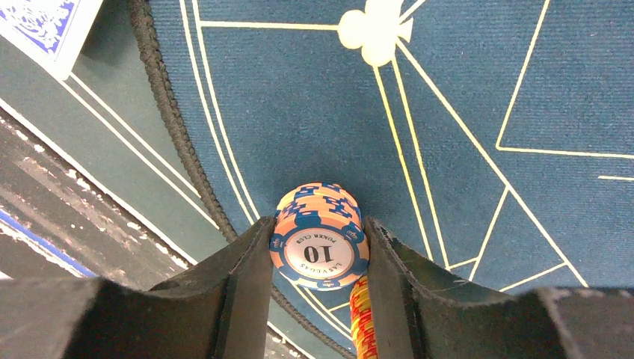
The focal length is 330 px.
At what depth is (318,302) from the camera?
7.86 inches

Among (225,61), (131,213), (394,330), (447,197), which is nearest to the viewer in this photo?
(394,330)

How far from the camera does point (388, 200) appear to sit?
153 millimetres

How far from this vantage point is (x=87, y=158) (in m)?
0.16

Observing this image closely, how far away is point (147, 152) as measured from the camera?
155 millimetres

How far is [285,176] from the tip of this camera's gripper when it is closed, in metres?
0.03

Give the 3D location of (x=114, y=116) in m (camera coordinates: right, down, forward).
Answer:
(-0.095, -0.031, 0.147)

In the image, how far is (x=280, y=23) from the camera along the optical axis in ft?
0.38

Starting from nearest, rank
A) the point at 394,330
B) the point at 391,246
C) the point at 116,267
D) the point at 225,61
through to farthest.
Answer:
the point at 394,330, the point at 391,246, the point at 225,61, the point at 116,267

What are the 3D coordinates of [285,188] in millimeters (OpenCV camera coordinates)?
(-18, 2, 155)

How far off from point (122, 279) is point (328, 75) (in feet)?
0.62

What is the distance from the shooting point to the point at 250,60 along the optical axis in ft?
0.41

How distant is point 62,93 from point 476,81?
0.574 feet

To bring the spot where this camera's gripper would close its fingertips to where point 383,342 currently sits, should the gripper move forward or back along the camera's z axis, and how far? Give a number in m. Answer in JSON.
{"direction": "back", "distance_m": 0.049}

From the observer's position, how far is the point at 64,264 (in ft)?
0.67

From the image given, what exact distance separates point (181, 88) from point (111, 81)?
3.3cm

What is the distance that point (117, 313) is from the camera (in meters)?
0.04

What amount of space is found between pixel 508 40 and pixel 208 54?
109mm

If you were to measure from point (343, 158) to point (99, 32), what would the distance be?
0.11 m

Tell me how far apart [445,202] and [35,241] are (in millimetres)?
238

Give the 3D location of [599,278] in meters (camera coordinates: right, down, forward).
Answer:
(0.143, 0.049, 0.167)

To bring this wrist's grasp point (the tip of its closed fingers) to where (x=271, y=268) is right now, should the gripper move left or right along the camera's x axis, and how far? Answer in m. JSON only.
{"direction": "left", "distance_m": 0.019}

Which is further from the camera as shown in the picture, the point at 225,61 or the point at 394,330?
the point at 225,61

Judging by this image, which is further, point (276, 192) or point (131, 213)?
point (131, 213)

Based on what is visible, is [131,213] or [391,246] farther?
[131,213]

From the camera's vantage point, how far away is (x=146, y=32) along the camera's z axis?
122 millimetres

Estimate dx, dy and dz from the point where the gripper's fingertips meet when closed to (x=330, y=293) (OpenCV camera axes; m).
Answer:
(0.006, 0.039, 0.045)
